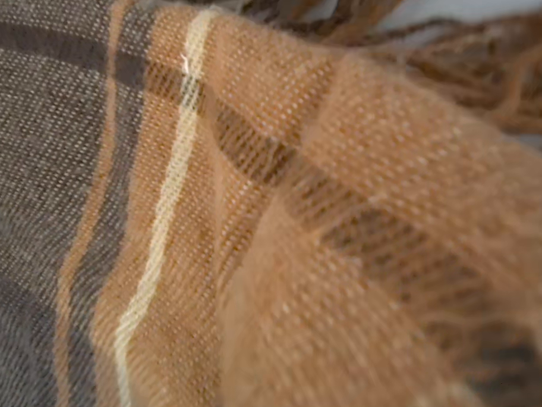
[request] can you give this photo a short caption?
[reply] close-up of a striped woven fabric
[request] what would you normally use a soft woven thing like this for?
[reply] it looks like a scarf or throw, so it's for keeping warm.
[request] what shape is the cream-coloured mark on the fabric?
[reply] it's a long, narrow stripe that bends a little.
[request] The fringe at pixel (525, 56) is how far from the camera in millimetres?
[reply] roughly 118 mm
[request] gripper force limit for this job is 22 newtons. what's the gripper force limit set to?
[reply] 22 newtons
